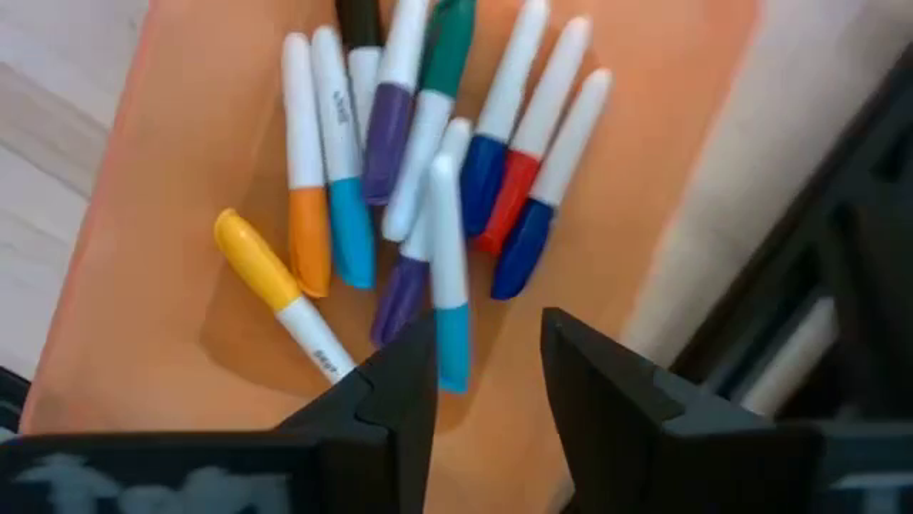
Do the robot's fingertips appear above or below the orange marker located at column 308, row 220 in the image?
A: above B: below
B: below

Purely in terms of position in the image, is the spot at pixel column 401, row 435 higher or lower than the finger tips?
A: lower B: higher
A: lower

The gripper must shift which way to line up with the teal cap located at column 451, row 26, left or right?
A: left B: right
A: left

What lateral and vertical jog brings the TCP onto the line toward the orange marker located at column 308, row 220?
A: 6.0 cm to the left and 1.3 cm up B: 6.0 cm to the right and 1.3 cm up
A: 6.0 cm to the left and 1.3 cm up

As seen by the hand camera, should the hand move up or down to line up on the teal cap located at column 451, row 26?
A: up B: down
A: up

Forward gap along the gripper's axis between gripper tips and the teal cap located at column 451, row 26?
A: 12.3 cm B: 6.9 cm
B: 6.9 cm

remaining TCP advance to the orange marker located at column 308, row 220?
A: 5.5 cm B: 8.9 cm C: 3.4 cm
A: 5.5 cm

